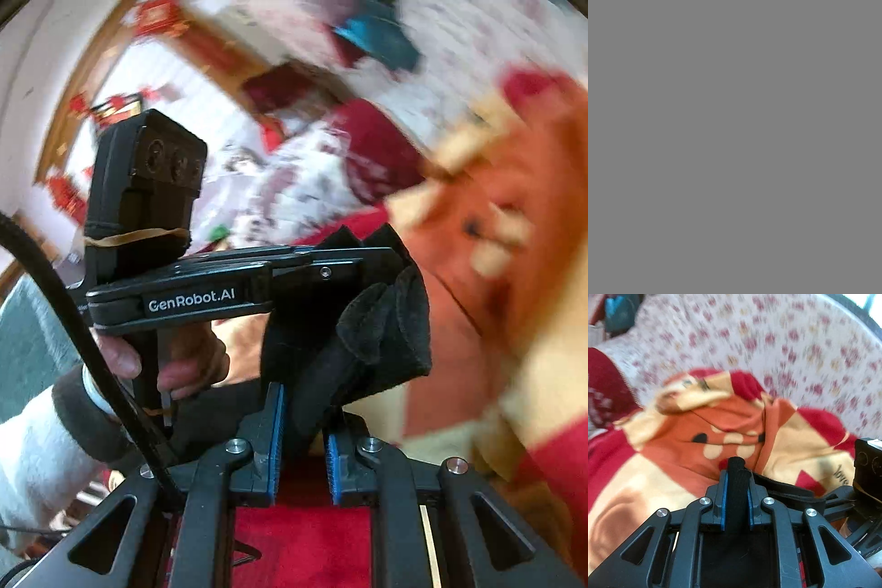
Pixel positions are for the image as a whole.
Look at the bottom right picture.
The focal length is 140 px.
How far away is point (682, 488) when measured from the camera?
0.205 m

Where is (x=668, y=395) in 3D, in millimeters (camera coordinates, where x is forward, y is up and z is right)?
(264, 98, -142)

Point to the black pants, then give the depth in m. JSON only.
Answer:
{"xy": [736, 493], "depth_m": 0.105}

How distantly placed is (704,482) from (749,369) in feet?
0.834

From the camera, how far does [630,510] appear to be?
13.8 centimetres

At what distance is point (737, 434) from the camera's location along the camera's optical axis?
0.249 metres

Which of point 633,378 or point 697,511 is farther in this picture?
point 633,378

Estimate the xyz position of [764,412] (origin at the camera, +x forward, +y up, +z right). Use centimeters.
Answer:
(24.7, 5.2, 5.5)

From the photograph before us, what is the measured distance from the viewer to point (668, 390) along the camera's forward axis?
0.279 metres

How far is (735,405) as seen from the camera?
0.246 meters

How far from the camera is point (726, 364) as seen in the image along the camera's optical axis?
0.287 meters

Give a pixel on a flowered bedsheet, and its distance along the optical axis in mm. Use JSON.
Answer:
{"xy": [782, 344], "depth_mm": 255}

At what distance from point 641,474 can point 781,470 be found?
0.789 feet

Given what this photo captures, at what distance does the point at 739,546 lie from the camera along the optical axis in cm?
6.8

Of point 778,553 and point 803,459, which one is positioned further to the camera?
point 803,459

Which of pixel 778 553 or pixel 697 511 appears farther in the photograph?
pixel 697 511

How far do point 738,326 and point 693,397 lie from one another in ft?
0.711

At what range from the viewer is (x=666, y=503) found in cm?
17.7

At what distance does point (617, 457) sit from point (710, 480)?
0.187m
